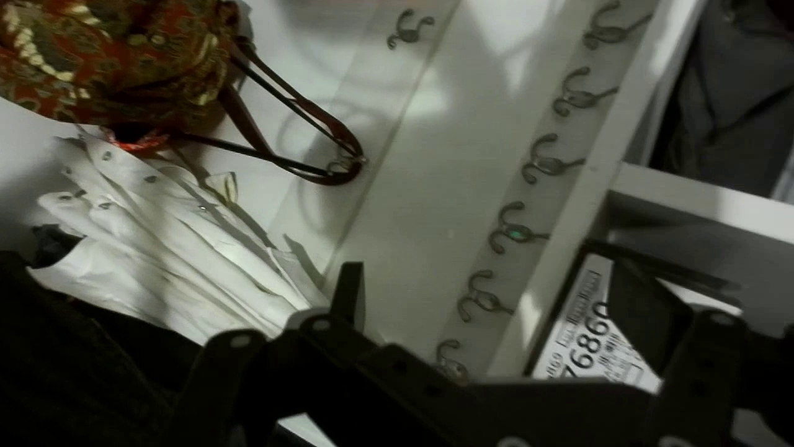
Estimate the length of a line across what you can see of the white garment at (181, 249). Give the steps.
Physical span: about 21.4 cm
Opposite edges: (155, 323), (204, 189)
Span in pixels = sqrt((204 - 155)^2 + (323 - 189)^2) = 143 px
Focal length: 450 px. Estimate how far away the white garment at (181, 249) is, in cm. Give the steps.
Distance = focal length * physical span / span in pixels = 450 * 21.4 / 143 = 67.3 cm
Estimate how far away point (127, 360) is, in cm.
65.9
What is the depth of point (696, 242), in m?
0.279
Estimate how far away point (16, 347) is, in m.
0.693
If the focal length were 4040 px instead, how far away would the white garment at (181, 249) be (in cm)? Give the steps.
Distance = focal length * physical span / span in pixels = 4040 * 21.4 / 143 = 604.6 cm
